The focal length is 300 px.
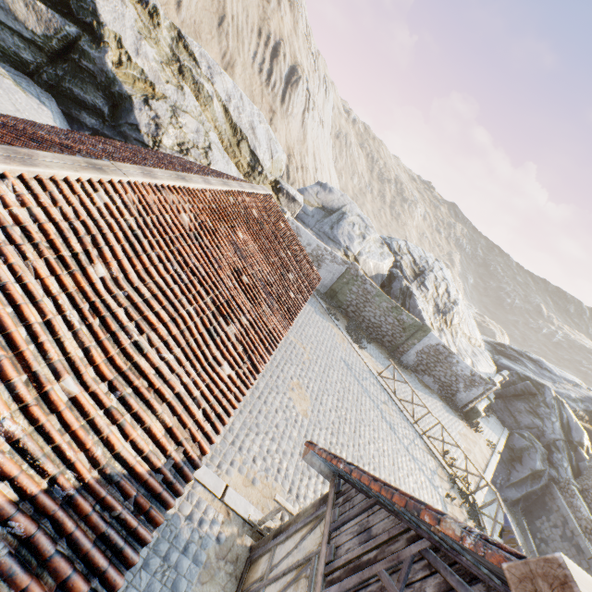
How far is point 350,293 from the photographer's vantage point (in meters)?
20.4

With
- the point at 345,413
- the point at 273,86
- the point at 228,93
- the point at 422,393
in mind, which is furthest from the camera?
the point at 273,86

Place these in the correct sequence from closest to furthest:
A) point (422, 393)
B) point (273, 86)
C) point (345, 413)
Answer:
point (345, 413)
point (422, 393)
point (273, 86)

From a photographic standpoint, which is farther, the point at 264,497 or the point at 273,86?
the point at 273,86

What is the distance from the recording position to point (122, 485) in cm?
293

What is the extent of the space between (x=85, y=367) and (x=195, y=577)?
490 centimetres

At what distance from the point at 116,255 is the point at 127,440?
8.04 ft

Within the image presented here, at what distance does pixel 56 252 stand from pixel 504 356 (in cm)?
4274

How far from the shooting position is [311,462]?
506cm

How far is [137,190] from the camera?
5.17 m

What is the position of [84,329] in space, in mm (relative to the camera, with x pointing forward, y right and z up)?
(3387, -2418, -386)

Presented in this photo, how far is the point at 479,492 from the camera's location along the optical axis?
14.0 meters

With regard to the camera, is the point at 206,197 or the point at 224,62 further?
the point at 224,62

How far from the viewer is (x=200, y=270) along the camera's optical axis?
18.6 ft

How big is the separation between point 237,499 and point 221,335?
4.26 metres

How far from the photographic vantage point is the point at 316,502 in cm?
546

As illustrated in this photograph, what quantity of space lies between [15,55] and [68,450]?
631 inches

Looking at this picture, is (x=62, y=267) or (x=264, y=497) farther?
(x=264, y=497)

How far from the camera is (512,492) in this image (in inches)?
882

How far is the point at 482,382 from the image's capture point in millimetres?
20047

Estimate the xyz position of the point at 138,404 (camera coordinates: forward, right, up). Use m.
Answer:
(3.49, -1.86, -1.28)

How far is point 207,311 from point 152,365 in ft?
5.30

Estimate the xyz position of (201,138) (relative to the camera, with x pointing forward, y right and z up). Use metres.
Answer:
(14.12, -4.52, 7.53)
